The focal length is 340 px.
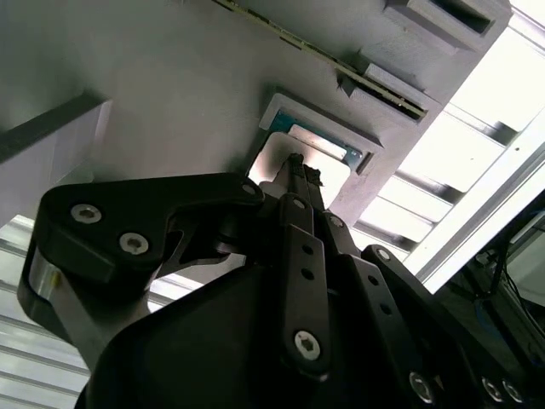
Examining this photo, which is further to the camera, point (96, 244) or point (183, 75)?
point (183, 75)

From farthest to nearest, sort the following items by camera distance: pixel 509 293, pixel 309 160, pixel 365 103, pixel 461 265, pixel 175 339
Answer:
pixel 509 293
pixel 461 265
pixel 309 160
pixel 365 103
pixel 175 339

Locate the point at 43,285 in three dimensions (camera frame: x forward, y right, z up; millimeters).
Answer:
(75, -51, -19)

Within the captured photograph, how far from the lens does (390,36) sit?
14.3 centimetres

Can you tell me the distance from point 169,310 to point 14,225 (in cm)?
20.2

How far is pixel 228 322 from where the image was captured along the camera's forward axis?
2.70 inches

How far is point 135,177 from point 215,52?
0.265ft

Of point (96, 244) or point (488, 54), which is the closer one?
point (96, 244)

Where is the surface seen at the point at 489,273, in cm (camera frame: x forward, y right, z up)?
(101.2, 66.0, -21.2)

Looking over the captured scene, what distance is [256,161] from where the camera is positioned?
159mm

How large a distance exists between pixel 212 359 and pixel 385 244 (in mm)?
169

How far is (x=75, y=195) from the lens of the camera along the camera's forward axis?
7.6cm

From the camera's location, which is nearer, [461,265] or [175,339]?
[175,339]

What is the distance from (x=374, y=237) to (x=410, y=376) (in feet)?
0.482

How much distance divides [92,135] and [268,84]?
88 millimetres

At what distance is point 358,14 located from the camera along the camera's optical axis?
13.9cm

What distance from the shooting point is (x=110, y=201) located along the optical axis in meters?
0.080

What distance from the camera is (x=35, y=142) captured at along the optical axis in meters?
0.116

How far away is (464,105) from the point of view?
0.163 m

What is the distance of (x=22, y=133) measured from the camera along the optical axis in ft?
0.379

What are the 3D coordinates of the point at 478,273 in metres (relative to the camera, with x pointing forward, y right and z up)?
(0.985, 0.609, -0.207)

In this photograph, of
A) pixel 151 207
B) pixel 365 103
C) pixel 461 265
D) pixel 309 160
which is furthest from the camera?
pixel 461 265

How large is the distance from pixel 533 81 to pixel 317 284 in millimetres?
155
